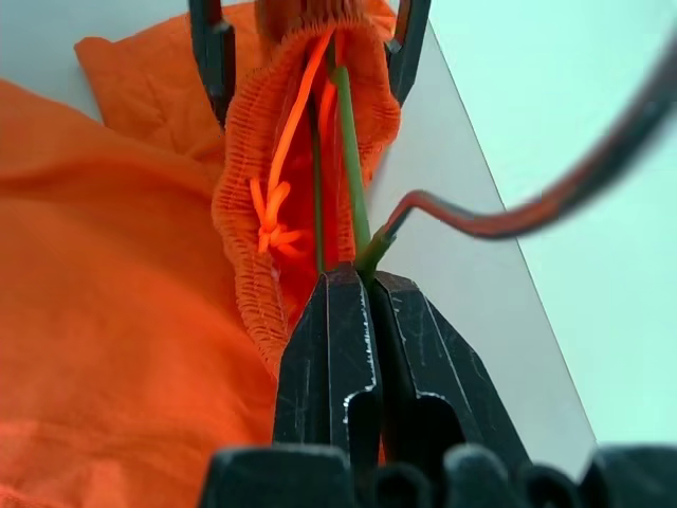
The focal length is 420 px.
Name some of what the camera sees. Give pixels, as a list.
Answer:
- wire hanger [347,160]

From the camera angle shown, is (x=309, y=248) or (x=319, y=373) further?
(x=309, y=248)

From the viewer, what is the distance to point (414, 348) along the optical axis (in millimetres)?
64

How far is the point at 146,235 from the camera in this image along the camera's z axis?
19.7cm

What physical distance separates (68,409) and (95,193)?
0.321 ft

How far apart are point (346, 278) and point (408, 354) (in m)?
0.021

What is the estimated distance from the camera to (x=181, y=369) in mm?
172

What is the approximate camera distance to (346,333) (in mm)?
65

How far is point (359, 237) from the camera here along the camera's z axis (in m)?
0.093

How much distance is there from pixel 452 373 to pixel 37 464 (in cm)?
16.5

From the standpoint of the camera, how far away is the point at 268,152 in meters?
0.143

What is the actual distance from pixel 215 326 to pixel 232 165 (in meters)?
0.074

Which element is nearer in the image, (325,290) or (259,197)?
(325,290)

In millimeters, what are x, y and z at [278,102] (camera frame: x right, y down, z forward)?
(-18, -51, 140)

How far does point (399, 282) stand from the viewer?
0.081m

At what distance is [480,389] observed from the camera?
0.199 ft

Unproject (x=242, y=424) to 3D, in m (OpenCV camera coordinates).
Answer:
(-0.038, 0.072, 0.175)

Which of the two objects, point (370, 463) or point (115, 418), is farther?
point (115, 418)
